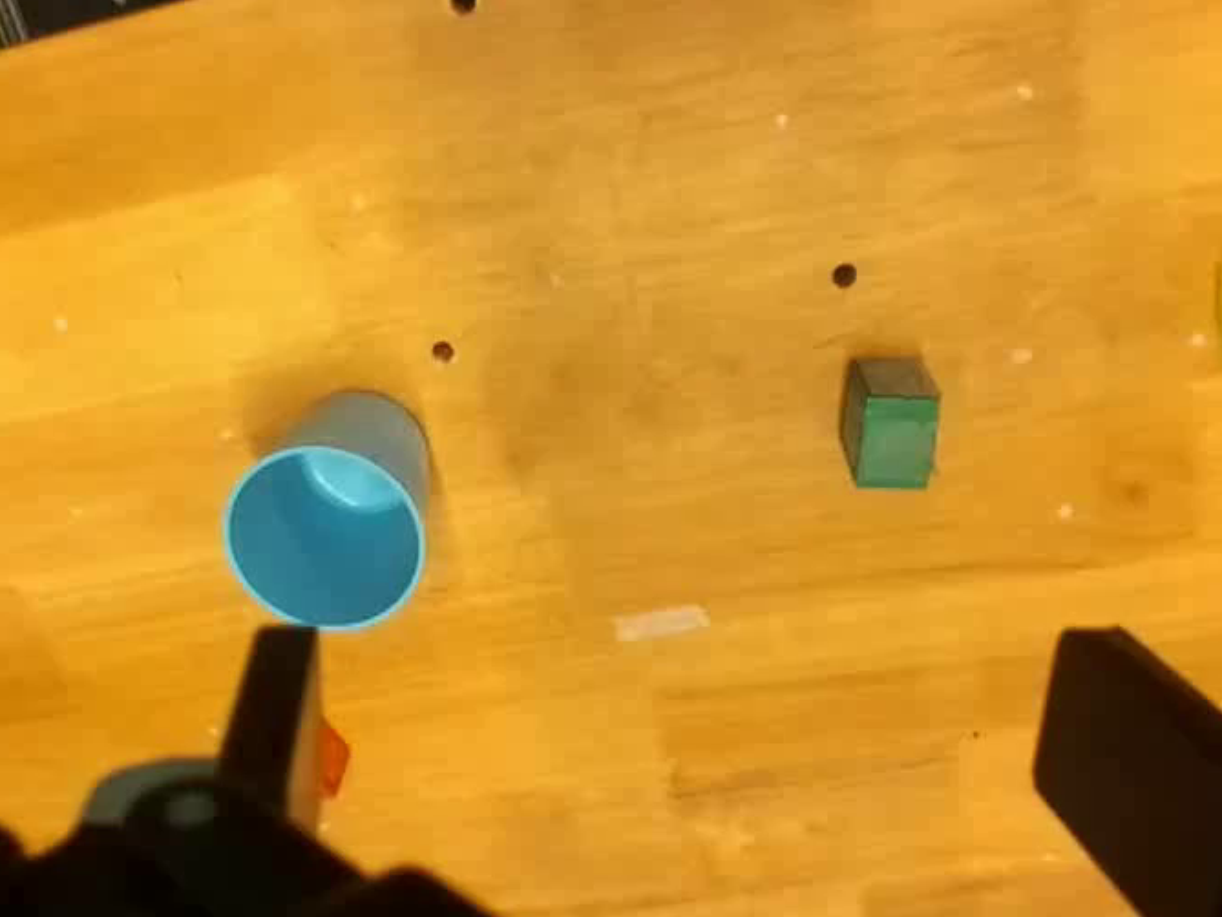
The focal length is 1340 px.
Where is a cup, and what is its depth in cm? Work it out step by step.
Location: (322, 528)
Edge pixels: (259, 603), (425, 437)
Span in the image = √((425 − 259)² + (603 − 437)²) = 235 px
Real span ≈ 9.9 cm
Distance from the camera = focal length × real span / span in the image = 1340 × 9.9 / 235 = 56.5 cm
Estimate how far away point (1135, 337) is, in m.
0.53
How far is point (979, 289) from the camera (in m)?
0.53
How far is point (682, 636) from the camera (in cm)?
63.0
